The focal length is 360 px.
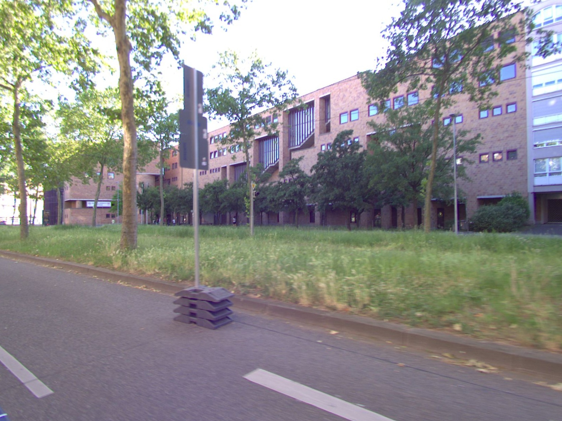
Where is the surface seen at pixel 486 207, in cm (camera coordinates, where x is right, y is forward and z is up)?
(1833, 3358, 27)

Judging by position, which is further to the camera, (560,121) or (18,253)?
(560,121)

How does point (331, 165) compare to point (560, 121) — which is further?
point (560, 121)

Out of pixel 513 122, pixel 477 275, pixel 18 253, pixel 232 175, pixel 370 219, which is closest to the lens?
pixel 477 275

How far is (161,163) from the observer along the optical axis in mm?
31245

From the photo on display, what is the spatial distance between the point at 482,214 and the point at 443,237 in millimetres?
20304

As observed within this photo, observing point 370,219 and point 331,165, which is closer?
point 331,165

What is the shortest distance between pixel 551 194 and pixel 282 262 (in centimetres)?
3994

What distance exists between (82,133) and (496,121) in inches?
1726

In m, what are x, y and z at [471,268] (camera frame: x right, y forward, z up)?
(3.32, 6.52, -0.99)

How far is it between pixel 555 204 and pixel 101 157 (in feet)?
155

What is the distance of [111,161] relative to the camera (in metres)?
34.2

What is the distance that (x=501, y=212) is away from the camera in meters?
32.5

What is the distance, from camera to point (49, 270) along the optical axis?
32.0ft

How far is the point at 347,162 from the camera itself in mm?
30861

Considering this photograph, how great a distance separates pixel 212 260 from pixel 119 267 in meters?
2.55

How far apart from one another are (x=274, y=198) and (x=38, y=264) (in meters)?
26.3

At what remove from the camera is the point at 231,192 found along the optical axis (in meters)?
44.2

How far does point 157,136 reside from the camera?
1074 inches

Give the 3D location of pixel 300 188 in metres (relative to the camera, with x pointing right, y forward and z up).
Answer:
(1.92, 36.79, 2.22)

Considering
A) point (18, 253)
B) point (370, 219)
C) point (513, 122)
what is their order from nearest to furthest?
point (18, 253)
point (513, 122)
point (370, 219)

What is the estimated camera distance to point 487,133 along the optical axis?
37.4m

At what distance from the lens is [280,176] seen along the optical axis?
35.9m
